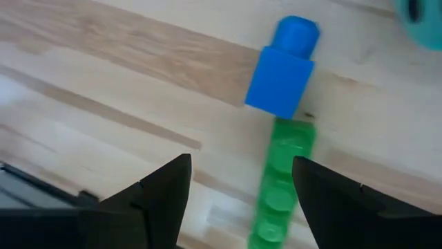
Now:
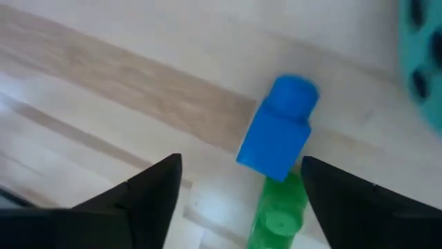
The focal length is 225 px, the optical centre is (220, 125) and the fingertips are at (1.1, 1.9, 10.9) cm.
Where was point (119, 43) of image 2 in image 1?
[129, 8]
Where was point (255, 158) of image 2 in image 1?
[263, 97]
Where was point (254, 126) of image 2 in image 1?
[260, 67]
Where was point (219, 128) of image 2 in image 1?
[227, 83]
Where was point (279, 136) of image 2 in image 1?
[284, 73]
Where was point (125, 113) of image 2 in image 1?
[137, 79]
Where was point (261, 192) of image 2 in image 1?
[270, 138]
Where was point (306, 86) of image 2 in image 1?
[307, 24]
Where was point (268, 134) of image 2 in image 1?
[274, 73]
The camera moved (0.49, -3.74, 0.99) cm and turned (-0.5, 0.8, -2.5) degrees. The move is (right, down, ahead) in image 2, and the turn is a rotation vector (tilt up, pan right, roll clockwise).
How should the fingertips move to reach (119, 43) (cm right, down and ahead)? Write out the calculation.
Match in image 1: (129, 8)
Lens distortion: small
With the camera's turn undone = (129, 8) rotated by (0.5, -0.8, 2.5) degrees = (130, 1)
Shift in y = 1 - 43 = -42 px
Pixels from centre = 1 - 125 = -124 px
Depth = (focal length * move down - pixels from centre * move ahead) / shift = (225 * (-3.74) - (-124) * 0.99) / (-42) = (-841.5 - (-122.76)) / (-42) = -718.74 / (-42) = 17.1 cm
Right of the camera = (x - centre x) * depth / focal length = (119 - 220) * 17.1 / 225 = -7.7 cm
Down from the camera = (y - centre y) * depth / focal length = (43 - 125) * 17.1 / 225 = -6.2 cm
From the fingertips = (right, down, depth) - fingertips = (-7.7, -6.2, 17.1) - (1.1, 1.9, 10.9) = (-8.8, -8.1, 6.2) cm
Between the fingers? no
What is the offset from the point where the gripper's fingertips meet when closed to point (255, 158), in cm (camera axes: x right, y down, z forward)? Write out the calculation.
Match in image 1: (263, 97)
Lens distortion: small
With the camera's turn undone = (263, 97) rotated by (0.5, -0.8, 2.5) degrees = (261, 97)
Shift in y = 97 - 158 = -61 px
Pixels from centre = 97 - 125 = -28 px
Depth = (focal length * move down - pixels from centre * move ahead) / shift = (225 * (-3.74) - (-28) * 0.99) / (-61) = (-841.5 - (-27.72)) / (-61) = -813.78 / (-61) = 13.3 cm
Right of the camera = (x - centre x) * depth / focal length = (255 - 220) * 13.3 / 225 = 2.1 cm
Down from the camera = (y - centre y) * depth / focal length = (158 - 125) * 13.3 / 225 = 2.0 cm
From the fingertips = (right, down, depth) - fingertips = (2.1, 2.0, 13.3) - (1.1, 1.9, 10.9) = (1.0, 0.1, 2.4) cm
Between the fingers? no
